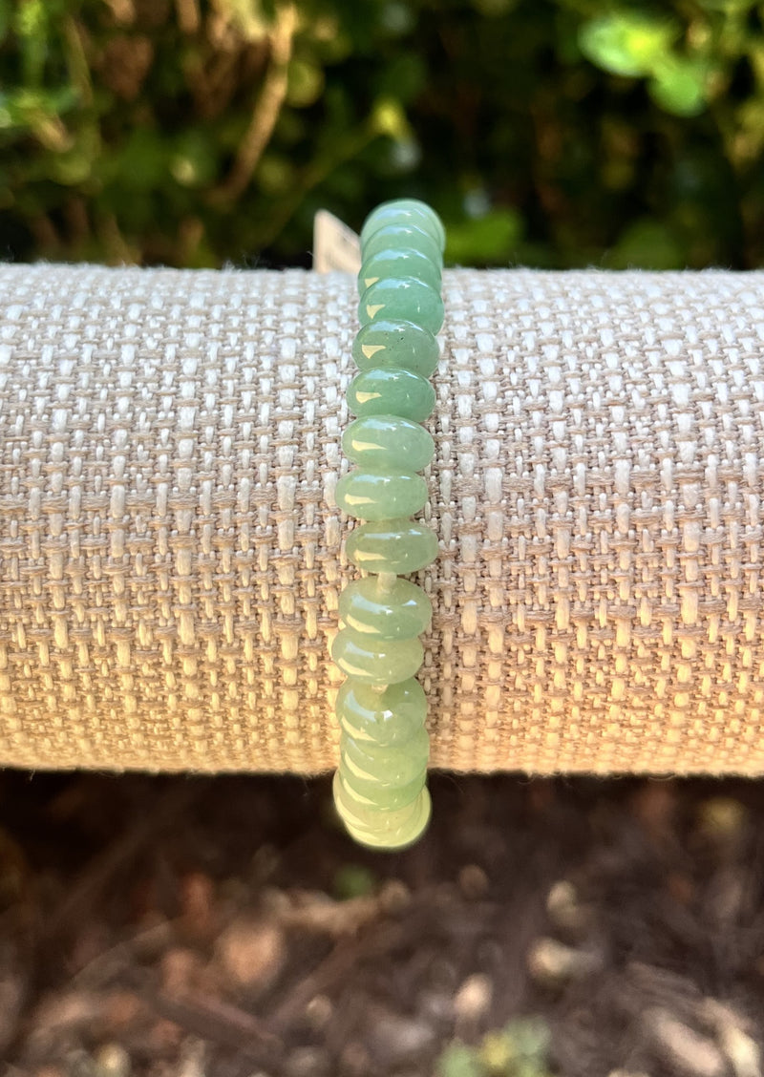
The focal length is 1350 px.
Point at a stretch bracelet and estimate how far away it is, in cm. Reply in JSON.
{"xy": [386, 528], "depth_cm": 11.7}
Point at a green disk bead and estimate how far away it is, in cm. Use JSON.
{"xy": [382, 818], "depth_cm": 12.3}
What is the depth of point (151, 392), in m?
0.124
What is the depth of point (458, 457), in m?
0.122
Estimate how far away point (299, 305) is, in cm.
13.2
